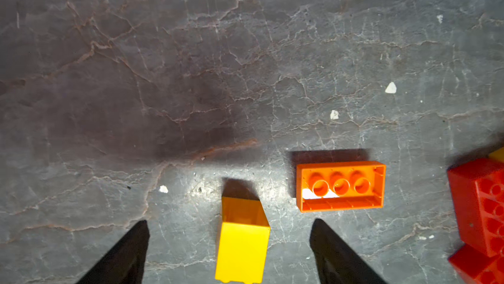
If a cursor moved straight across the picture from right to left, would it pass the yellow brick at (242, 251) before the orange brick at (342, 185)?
no

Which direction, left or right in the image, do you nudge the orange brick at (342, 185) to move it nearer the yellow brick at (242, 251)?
left

